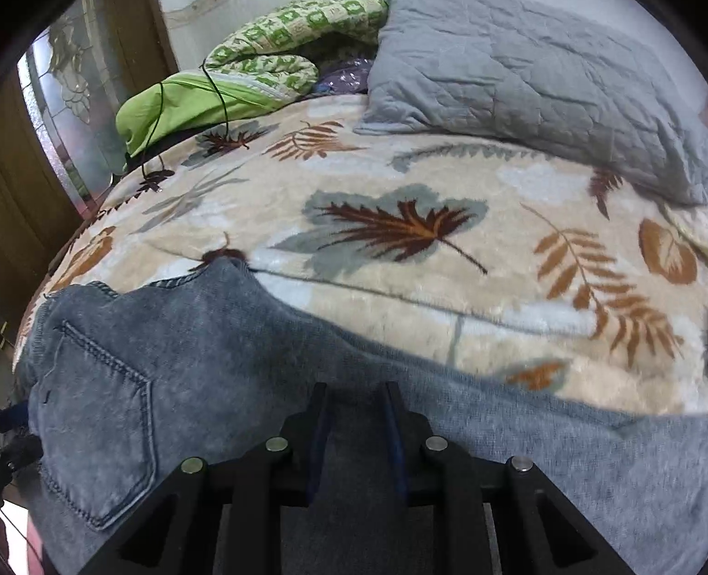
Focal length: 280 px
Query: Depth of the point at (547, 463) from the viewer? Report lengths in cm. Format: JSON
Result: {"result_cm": 8.0}
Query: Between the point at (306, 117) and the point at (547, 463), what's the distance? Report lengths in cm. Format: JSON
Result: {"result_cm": 52.9}
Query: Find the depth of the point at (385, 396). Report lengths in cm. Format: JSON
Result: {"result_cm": 10.5}
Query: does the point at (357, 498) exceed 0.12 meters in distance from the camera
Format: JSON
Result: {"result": false}
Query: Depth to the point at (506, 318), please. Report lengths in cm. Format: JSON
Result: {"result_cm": 13.8}
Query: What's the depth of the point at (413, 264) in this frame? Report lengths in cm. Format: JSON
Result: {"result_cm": 17.3}
